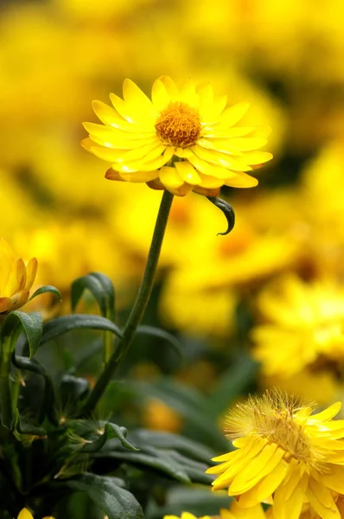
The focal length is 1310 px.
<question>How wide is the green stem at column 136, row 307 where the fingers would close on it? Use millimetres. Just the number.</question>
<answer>3</answer>
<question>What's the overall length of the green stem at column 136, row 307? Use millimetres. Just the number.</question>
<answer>70</answer>
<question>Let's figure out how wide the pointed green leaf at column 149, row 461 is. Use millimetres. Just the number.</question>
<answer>7</answer>
